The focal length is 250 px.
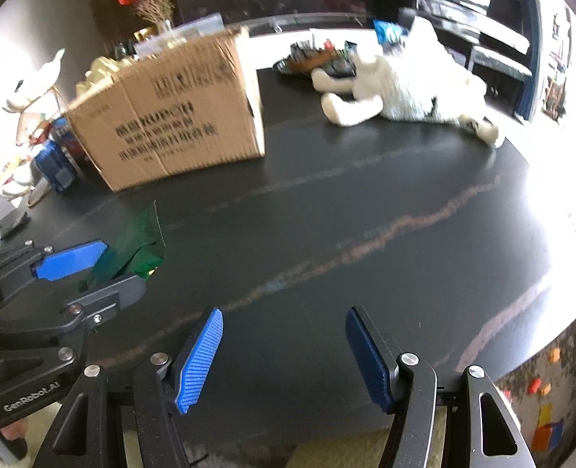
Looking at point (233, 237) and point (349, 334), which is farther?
point (233, 237)

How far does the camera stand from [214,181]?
0.281 meters

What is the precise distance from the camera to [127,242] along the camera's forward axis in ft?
0.449

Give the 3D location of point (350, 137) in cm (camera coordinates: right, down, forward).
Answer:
(8.3, -12.9, 30.5)

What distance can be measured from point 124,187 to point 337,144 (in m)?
0.301

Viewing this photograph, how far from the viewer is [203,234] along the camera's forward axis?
238 mm

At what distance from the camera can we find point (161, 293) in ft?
0.670

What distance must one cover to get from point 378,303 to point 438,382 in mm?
121

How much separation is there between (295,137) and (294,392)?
0.294 meters

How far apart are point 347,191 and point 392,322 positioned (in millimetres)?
140

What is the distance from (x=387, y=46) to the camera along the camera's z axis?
1.257ft

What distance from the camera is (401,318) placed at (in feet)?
0.565

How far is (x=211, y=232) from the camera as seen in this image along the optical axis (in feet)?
0.781

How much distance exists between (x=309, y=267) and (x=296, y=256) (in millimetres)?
16

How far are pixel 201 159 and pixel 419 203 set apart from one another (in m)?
0.256

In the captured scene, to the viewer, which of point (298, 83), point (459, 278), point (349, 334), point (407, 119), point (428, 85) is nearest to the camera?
point (349, 334)

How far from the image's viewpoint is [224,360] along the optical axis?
16.8cm

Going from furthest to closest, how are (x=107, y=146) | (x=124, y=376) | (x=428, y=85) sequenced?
1. (x=428, y=85)
2. (x=107, y=146)
3. (x=124, y=376)

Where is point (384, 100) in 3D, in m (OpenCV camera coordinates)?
(0.140, -0.195, 0.301)

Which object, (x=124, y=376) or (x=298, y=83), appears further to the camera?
(x=298, y=83)

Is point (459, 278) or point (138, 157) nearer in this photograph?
point (459, 278)

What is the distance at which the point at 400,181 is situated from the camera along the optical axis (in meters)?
0.254

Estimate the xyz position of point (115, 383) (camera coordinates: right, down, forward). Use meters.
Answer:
(-0.060, 0.051, 0.058)
